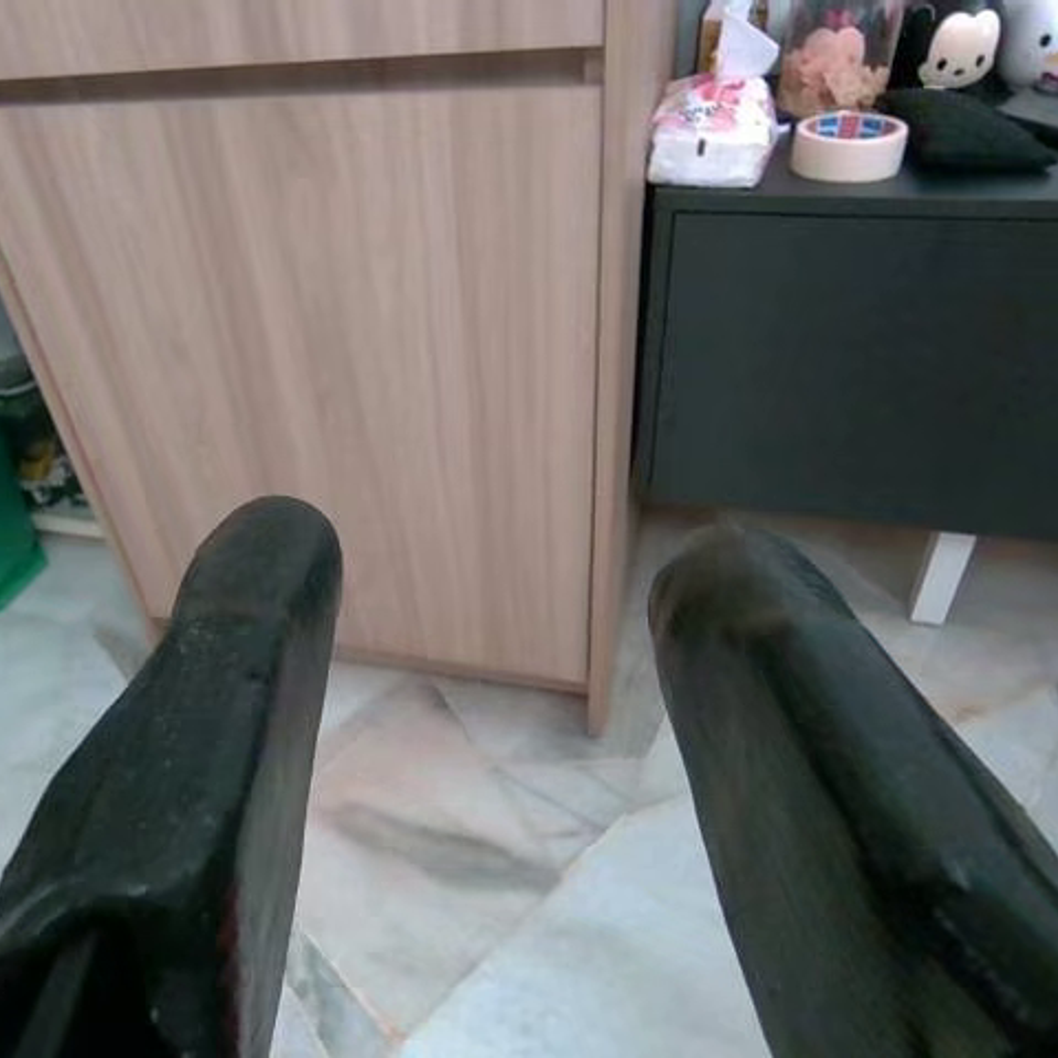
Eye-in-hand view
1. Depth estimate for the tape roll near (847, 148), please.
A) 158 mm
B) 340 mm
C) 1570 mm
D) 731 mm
D)
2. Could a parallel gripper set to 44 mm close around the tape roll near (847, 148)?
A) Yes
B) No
B)
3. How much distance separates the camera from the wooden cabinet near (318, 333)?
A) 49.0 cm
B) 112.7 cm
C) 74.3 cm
C)
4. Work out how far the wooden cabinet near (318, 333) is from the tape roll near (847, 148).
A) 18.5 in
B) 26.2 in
A)
